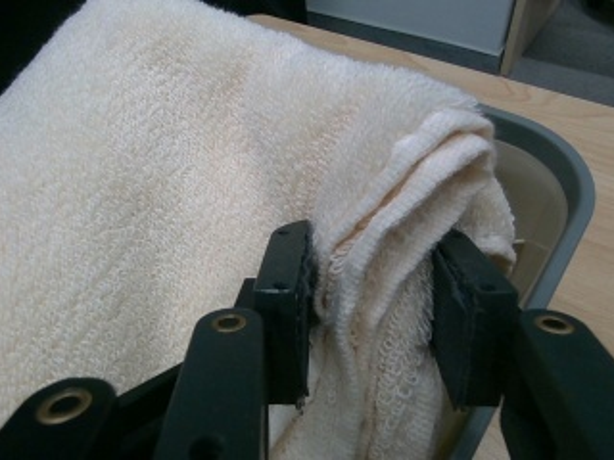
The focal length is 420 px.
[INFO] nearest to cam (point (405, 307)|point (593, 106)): Point (405, 307).
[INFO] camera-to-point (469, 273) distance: 78 mm.
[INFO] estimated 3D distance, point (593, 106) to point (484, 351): 293 mm.
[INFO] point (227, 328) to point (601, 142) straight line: 290 mm.
